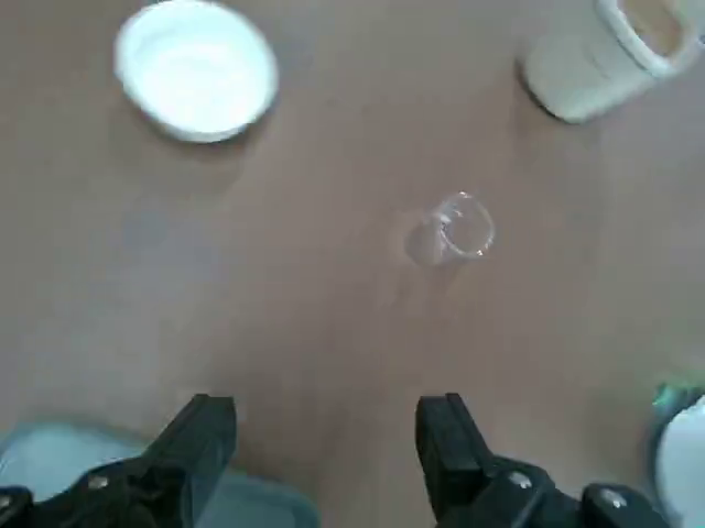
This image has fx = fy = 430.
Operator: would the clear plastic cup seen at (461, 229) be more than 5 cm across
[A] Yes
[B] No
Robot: A
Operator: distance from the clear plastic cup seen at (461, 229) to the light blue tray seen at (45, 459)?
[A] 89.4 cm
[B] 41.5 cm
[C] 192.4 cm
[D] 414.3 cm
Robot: B
